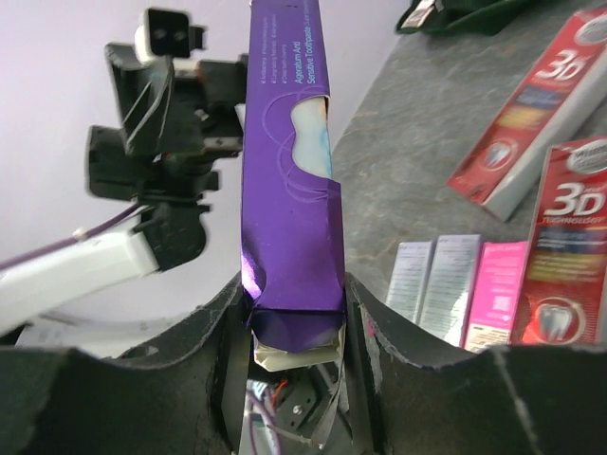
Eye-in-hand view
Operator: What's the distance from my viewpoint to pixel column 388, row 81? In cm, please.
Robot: 63.7 centimeters
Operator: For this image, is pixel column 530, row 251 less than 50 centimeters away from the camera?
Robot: yes
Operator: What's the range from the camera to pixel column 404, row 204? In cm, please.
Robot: 48.4 centimeters
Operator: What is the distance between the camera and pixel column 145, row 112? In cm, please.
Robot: 26.7 centimeters
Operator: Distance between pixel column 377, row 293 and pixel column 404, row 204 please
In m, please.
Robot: 0.122 meters
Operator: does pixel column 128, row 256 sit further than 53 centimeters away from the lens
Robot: no
